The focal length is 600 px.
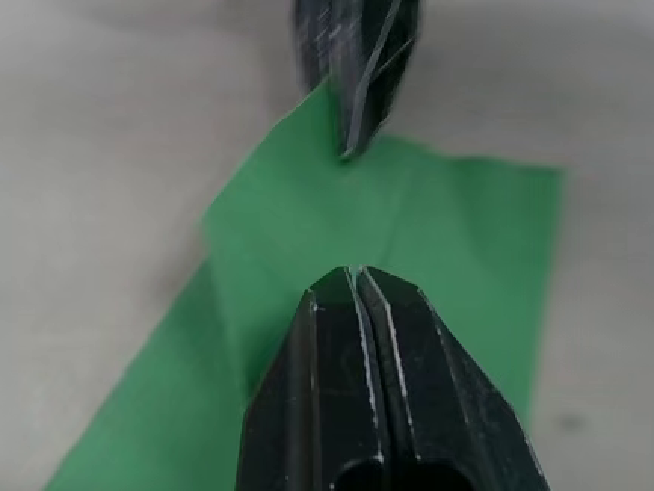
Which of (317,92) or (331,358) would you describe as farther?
(317,92)

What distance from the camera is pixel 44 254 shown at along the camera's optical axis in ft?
0.43

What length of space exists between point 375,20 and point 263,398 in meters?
0.10

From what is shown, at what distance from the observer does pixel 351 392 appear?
0.06 meters

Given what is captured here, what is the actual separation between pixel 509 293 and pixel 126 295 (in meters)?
0.08

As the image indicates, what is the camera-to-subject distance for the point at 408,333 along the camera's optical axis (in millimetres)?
71

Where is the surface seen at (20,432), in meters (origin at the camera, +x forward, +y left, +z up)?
(0.105, 0.055, -0.034)

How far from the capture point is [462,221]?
139mm

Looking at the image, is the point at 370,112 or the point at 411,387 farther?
the point at 370,112

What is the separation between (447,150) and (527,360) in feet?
0.22

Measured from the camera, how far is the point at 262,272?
0.388 feet

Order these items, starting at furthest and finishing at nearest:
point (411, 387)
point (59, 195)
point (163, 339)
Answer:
point (59, 195) → point (163, 339) → point (411, 387)

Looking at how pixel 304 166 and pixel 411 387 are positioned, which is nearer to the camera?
pixel 411 387

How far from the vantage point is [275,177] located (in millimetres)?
138

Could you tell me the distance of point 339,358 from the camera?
0.07 m

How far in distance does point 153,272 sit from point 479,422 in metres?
0.09

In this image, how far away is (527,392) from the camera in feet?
0.39

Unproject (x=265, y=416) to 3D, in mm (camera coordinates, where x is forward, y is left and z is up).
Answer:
(63, 7, -18)

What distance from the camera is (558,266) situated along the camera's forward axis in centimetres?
14.1

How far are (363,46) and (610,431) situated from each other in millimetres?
99

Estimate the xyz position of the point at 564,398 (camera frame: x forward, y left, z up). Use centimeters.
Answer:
(12.1, -4.8, -3.1)

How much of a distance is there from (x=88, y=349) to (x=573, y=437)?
0.10 meters

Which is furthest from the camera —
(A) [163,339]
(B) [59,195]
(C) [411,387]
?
(B) [59,195]
